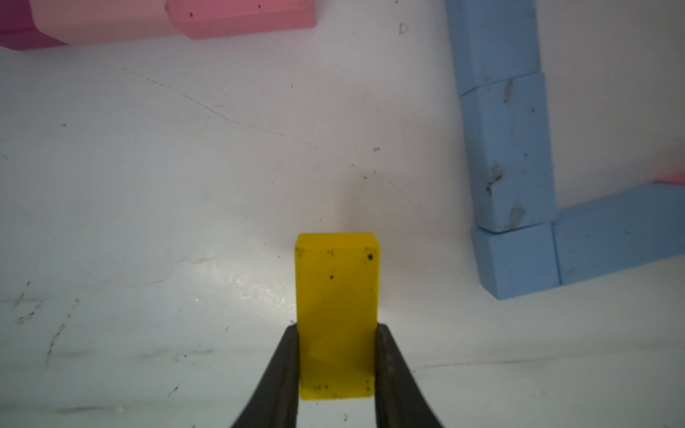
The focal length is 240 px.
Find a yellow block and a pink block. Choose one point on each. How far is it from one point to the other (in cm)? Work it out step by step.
Yellow block: at (336, 259), depth ~ 7.9 cm
Pink block: at (205, 18), depth ~ 9.9 cm
Offset across the image ~ 10.4 cm
Depth offset = 9.9 - 7.9 = 2.0 cm
Total distance = sqrt(offset across the image**2 + depth offset**2) = sqrt(10.4**2 + 2.0**2) = 10.6 cm
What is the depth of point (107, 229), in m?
0.127
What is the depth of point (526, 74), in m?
0.101
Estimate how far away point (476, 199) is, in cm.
11.9
